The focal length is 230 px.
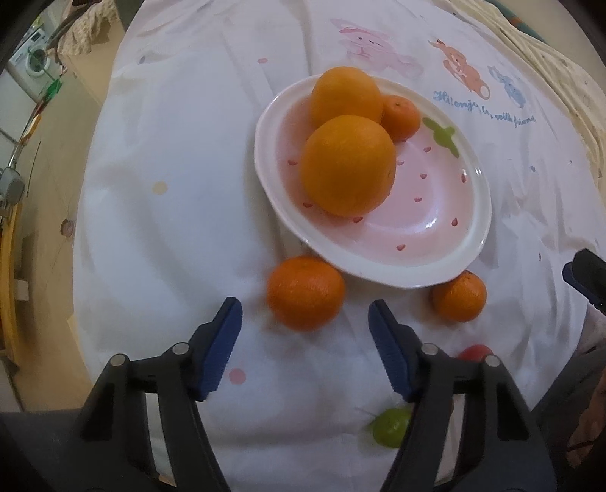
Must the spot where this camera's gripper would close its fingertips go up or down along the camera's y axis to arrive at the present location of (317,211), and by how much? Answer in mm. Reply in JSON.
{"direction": "up", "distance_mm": 56}

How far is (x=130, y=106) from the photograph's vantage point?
5.29 inches

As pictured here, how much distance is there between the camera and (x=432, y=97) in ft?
0.654

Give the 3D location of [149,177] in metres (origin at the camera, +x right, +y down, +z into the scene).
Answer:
(-0.104, -0.044, 0.127)

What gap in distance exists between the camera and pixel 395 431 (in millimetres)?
99

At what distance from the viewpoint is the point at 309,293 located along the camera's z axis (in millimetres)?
115

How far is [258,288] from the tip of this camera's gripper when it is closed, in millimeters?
28

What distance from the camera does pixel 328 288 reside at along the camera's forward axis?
0.388ft

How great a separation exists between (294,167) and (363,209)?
6.0 cm

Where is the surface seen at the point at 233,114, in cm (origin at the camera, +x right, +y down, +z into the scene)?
(-5.6, -10.0, 15.6)

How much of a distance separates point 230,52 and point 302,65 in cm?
7.7

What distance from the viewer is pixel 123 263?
4.53 inches

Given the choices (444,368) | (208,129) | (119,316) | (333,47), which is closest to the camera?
(444,368)

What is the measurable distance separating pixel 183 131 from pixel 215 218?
7.5 centimetres

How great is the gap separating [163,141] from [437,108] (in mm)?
247

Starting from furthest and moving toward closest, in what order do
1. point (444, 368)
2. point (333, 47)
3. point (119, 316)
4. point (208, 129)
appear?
point (333, 47) > point (208, 129) > point (119, 316) > point (444, 368)

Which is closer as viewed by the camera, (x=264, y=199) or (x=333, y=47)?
(x=264, y=199)

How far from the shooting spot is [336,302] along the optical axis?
11.9 cm

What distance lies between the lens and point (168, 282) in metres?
0.122

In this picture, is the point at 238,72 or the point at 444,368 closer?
the point at 444,368

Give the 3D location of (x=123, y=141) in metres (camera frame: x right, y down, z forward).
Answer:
(-0.140, -0.079, 0.128)

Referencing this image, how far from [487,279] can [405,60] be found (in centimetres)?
27.8

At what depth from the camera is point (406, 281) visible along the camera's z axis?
0.125m

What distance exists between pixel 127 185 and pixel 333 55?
0.241 m

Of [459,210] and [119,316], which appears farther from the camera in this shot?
[459,210]

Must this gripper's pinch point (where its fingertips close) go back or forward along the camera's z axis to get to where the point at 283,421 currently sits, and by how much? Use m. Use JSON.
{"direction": "back", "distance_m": 0.020}

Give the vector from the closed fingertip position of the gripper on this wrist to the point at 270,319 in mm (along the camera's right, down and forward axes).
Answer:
(-20, 10, 2)
